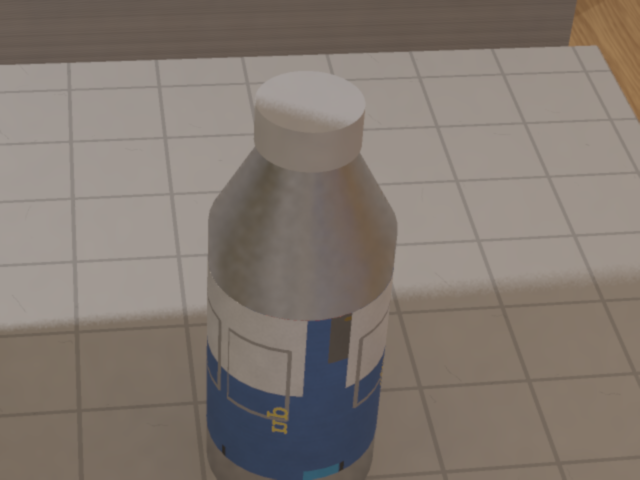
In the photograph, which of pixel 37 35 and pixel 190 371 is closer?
pixel 190 371

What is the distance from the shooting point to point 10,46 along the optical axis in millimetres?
727

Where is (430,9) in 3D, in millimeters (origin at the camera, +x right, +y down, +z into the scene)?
(56, -116, 749)

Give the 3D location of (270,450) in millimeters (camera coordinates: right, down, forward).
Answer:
(-15, 64, 450)

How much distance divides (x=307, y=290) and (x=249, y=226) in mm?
24

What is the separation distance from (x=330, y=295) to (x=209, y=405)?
74mm

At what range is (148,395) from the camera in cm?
50.3

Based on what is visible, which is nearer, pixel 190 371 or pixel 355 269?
pixel 355 269

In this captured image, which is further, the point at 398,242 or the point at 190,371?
the point at 398,242

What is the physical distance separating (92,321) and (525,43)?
0.332 metres

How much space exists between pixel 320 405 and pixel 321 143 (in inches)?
3.43

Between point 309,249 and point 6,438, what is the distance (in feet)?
0.466

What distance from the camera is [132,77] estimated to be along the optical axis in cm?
65.5

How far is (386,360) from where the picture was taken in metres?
0.523

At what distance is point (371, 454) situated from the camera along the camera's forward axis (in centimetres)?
47.8

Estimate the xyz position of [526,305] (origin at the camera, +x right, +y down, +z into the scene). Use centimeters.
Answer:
(7.7, 2.4, 55.0)

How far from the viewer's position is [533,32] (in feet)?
2.516

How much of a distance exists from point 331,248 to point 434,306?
0.148 m

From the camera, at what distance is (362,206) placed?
1.346ft

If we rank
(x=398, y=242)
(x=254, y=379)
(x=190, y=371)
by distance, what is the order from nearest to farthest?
(x=254, y=379) → (x=190, y=371) → (x=398, y=242)

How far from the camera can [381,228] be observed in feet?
1.368

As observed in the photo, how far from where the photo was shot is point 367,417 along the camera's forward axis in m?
0.457

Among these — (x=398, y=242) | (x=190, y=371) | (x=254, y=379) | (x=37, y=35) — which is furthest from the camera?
(x=37, y=35)
